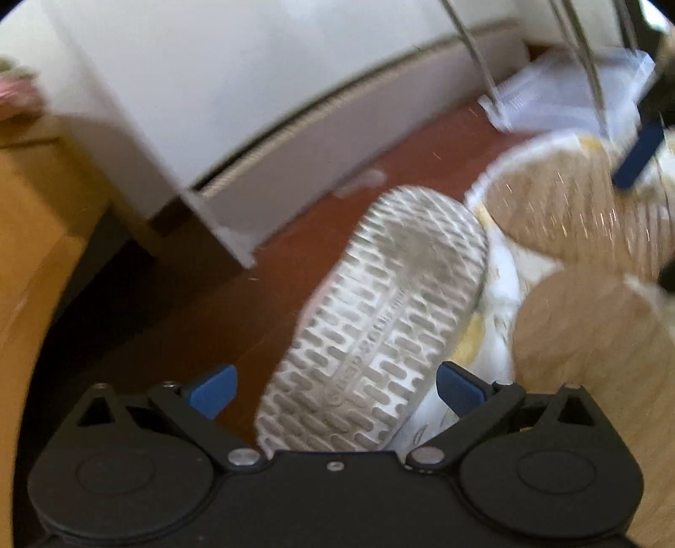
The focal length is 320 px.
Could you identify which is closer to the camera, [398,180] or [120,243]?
[398,180]

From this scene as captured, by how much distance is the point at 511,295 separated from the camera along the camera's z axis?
0.181 meters

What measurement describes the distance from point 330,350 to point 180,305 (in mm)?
318

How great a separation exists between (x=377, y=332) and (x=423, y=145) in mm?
323

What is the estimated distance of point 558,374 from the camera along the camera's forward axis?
11.9cm

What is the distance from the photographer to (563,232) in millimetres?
180

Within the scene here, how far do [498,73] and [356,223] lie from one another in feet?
1.327

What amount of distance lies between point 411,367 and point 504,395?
0.269 feet

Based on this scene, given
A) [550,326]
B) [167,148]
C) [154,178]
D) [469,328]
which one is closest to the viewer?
[550,326]

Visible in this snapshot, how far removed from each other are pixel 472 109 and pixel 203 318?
49.1 centimetres

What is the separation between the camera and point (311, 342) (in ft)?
0.607

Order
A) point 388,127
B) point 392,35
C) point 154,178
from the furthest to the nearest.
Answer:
point 154,178, point 388,127, point 392,35

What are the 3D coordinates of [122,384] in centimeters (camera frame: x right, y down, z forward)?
(-30.5, 13.9, 35.7)

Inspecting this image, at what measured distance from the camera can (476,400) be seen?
0.100 m

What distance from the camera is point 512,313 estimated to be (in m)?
0.169

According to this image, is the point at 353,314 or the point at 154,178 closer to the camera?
the point at 353,314

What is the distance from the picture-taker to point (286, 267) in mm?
352

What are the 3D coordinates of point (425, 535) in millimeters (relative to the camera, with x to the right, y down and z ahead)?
(14, 39, 37)

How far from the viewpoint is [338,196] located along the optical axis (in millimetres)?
401

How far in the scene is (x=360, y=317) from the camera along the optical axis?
185 mm

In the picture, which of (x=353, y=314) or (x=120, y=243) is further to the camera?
(x=120, y=243)

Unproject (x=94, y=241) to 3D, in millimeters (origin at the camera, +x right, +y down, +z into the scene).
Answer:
(-560, -104, 565)

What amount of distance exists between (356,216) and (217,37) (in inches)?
10.08
